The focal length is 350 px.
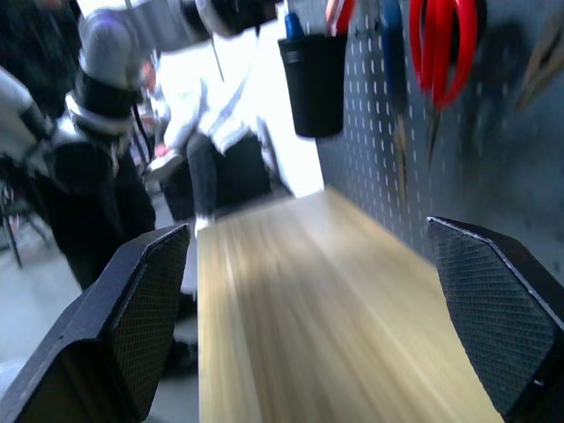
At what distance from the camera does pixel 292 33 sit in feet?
1.158

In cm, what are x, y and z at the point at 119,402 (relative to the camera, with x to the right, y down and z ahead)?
(-2.9, 3.6, 6.4)

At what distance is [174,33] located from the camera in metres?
0.330

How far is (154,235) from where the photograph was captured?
87 mm

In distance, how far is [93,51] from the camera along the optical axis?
327 millimetres

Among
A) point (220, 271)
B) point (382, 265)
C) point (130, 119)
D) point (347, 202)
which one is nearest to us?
point (130, 119)

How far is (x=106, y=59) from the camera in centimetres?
33.2

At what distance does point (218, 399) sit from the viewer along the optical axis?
319mm

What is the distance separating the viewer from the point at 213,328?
0.416 metres

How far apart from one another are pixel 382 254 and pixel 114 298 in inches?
17.46

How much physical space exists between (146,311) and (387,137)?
42.6cm

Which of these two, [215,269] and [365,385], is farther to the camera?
[215,269]

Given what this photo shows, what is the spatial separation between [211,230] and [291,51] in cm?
41.2

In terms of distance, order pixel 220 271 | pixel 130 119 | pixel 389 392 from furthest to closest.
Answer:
1. pixel 220 271
2. pixel 130 119
3. pixel 389 392

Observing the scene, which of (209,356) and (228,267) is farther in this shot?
(228,267)

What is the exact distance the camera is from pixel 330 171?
0.744 m

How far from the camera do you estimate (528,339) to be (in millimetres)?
63

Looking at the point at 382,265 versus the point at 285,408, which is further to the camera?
the point at 382,265

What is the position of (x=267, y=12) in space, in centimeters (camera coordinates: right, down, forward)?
(-0.9, -18.0, 31.4)

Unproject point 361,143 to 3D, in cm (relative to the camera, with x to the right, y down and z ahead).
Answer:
(13.0, -10.3, 53.2)

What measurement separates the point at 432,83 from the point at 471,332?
0.235 meters

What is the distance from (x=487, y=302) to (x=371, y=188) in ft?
1.619

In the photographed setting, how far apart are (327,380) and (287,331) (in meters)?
0.080
